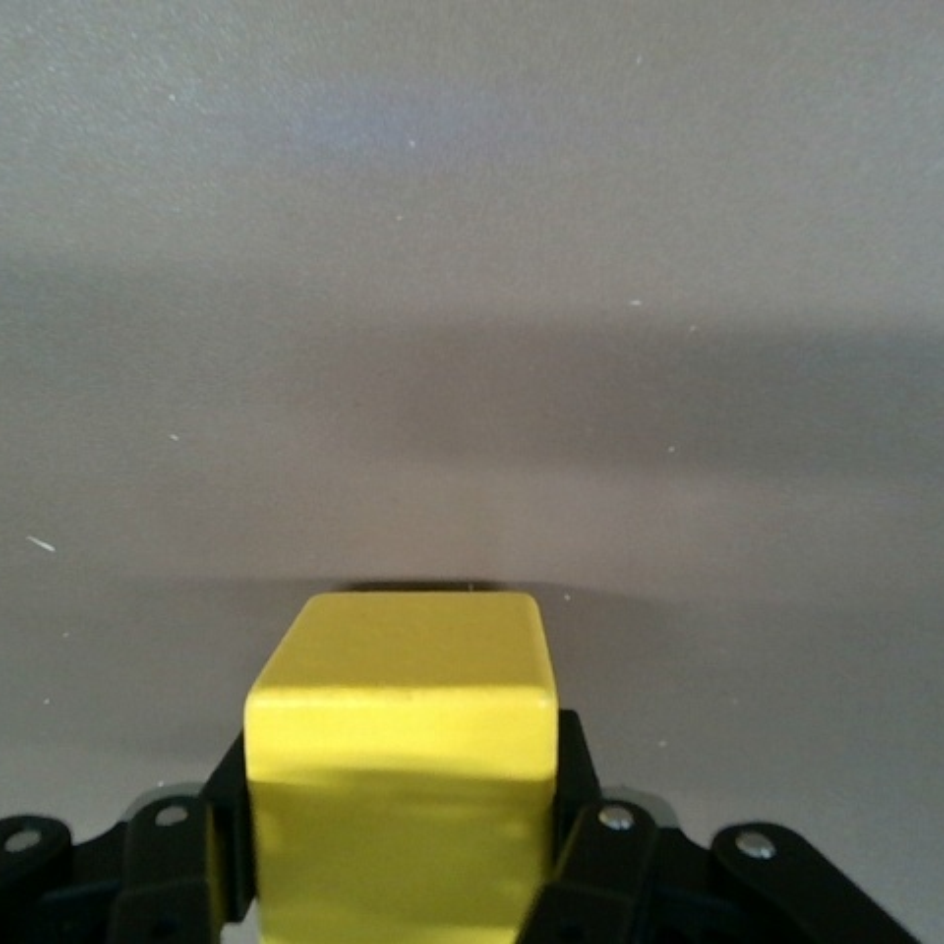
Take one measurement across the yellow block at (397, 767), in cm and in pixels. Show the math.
Actual size ≈ 5.2 cm
Edges: (248, 767), (555, 767)
Apparent size = 555 - 248 = 307 px
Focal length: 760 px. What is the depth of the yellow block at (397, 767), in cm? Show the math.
Depth = focal length × actual size / apparent size = 760 × 5.2 / 307 = 12.9 cm
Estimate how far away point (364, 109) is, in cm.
14.7
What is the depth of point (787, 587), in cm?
17.7
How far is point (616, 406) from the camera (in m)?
0.16
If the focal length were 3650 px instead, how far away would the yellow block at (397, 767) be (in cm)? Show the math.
Depth = focal length × actual size / apparent size = 3650 × 5.2 / 307 = 61.8 cm
